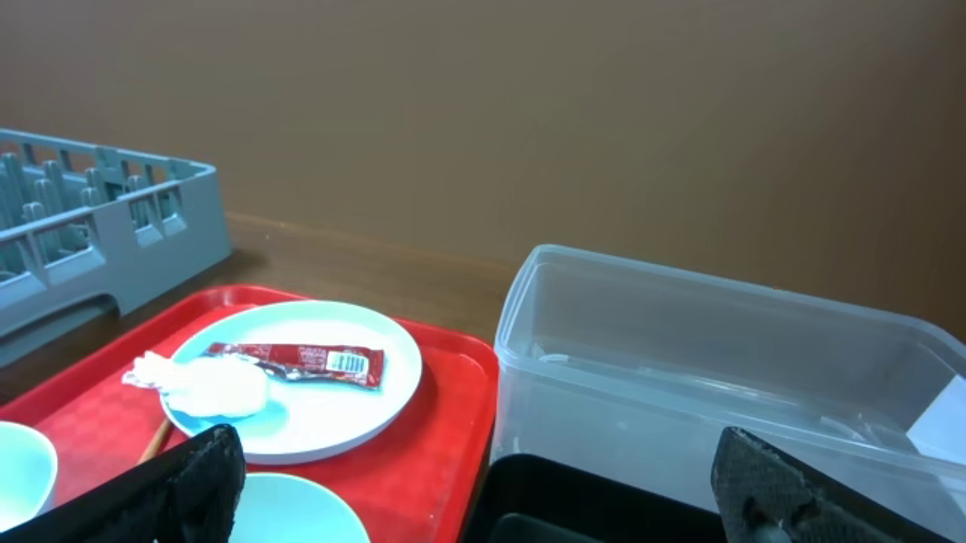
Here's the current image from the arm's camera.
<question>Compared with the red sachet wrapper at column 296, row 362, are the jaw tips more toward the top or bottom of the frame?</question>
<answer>The jaw tips are closer to the bottom edge than the red sachet wrapper at column 296, row 362.</answer>
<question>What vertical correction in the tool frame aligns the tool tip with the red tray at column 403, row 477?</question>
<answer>In the gripper frame, the vertical correction needed to align with the red tray at column 403, row 477 is 0.178 m down.</answer>
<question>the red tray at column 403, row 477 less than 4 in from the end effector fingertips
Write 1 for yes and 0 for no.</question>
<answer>0</answer>
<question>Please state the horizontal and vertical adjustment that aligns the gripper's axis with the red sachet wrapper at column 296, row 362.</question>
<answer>It's 0.142 m to the left and 0.150 m down.</answer>
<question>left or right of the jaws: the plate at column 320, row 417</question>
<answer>left</answer>
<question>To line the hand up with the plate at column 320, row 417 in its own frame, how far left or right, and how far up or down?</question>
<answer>Aligning the claw with the plate at column 320, row 417 in gripper coordinates takes 0.112 m to the left and 0.165 m down.</answer>
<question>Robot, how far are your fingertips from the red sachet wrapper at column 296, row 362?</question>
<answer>Approximately 0.317 m.</answer>
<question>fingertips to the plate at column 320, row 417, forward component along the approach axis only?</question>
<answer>Estimated 0.197 m.</answer>
